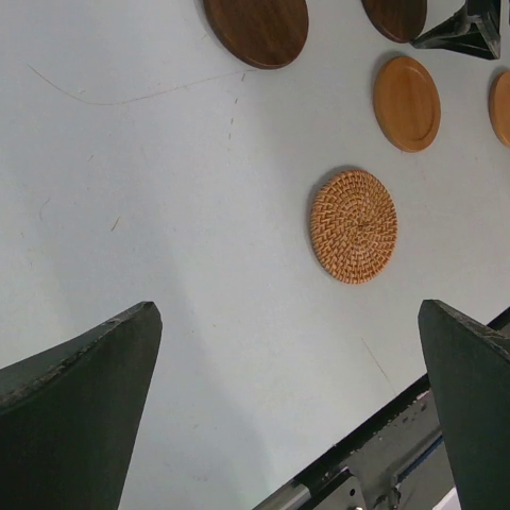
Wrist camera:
Q1. How far away along the pointing direction is the woven orange coaster at (353, 211) from the gripper fingertips? Tell me briefly.
A1. Close to 0.201 m.

Q2. What left-right shift would put the TCP in line with the woven orange coaster at (353, 211)? Tell me briefly.
A2. Best guess: 0.054 m to the right.

